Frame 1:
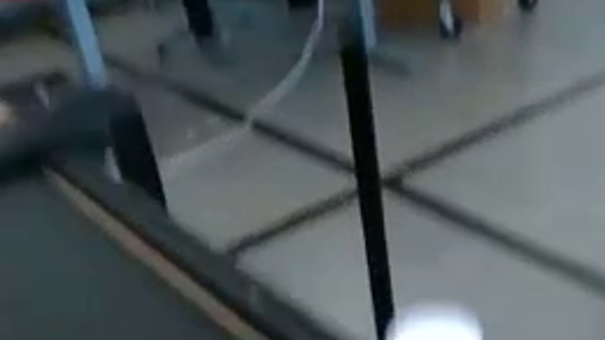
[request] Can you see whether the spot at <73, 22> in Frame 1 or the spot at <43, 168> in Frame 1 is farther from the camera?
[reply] the spot at <73, 22> in Frame 1
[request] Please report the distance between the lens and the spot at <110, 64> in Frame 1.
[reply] 3.82 meters
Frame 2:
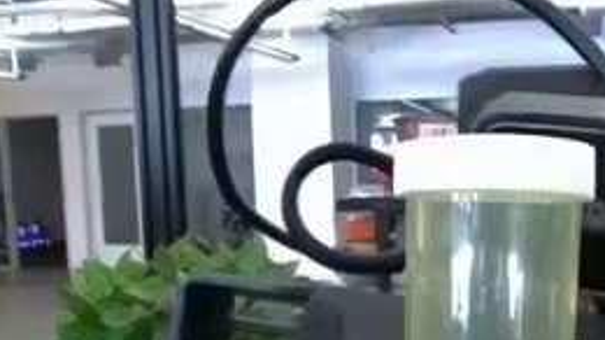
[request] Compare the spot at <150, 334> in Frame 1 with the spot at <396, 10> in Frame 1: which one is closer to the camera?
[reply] the spot at <150, 334> in Frame 1
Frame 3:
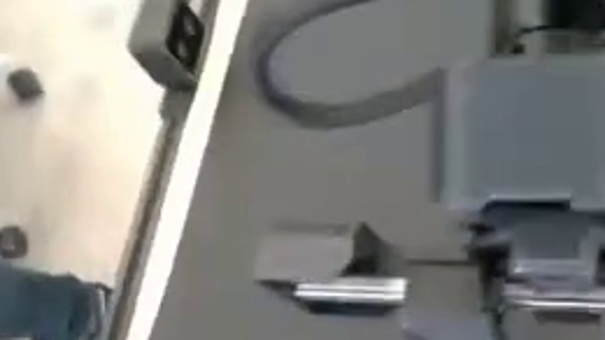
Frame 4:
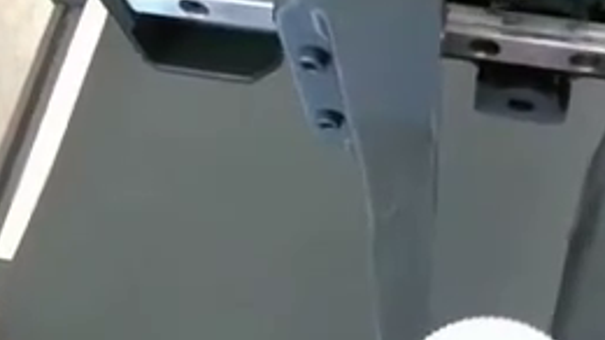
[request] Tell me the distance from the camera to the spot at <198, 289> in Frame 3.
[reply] 0.46 meters
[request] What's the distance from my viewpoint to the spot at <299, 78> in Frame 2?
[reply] 5.22 meters
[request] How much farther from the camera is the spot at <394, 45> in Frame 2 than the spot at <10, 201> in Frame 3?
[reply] 3.54 meters
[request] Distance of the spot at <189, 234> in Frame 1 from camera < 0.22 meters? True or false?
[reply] false
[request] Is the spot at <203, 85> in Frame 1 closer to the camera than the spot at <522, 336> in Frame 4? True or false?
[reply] false
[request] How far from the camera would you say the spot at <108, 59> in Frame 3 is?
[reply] 1.68 meters
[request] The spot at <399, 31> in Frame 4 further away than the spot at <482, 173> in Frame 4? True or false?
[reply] false
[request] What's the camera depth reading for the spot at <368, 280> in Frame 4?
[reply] 0.40 meters
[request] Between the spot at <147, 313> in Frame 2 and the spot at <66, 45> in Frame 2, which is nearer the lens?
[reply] the spot at <147, 313> in Frame 2
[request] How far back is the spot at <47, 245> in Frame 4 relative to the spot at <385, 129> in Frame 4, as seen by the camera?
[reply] 0.30 meters
